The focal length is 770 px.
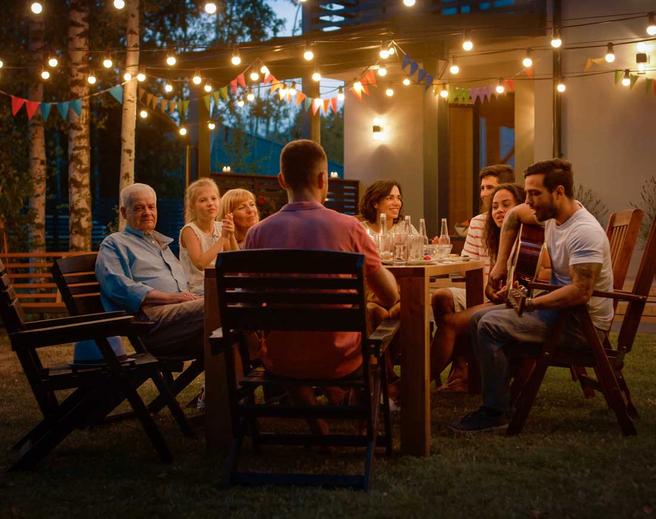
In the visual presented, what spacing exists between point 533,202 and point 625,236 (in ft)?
2.39

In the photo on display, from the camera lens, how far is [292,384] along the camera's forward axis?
3.10 m

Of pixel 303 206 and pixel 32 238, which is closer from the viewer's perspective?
pixel 303 206

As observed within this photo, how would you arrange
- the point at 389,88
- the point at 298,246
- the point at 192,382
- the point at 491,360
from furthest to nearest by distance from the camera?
the point at 389,88, the point at 192,382, the point at 491,360, the point at 298,246

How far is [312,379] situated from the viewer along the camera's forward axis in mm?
3113

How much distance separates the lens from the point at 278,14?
30.8 m

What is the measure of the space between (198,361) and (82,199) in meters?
7.21

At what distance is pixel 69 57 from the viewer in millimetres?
10969

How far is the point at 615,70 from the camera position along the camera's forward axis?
35.7 ft

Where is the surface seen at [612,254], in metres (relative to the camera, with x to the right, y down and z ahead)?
(1.69, -0.03, 4.59)

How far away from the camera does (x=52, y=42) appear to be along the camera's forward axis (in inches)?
682

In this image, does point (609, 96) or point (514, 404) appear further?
point (609, 96)

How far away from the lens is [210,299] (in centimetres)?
362

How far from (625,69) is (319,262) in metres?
10.2

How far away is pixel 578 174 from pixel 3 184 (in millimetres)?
8716

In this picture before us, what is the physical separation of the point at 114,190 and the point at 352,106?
11.4 meters

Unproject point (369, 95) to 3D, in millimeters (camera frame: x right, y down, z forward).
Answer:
(824, -3268, 15414)

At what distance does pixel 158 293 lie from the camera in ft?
14.0

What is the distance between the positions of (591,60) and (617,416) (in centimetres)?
903

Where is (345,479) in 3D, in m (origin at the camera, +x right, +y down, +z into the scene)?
(0.07, 0.86, 3.01)

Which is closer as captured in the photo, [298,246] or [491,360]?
[298,246]

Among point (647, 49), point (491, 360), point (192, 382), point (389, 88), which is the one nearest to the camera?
point (491, 360)

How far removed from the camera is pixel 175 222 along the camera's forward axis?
2073cm
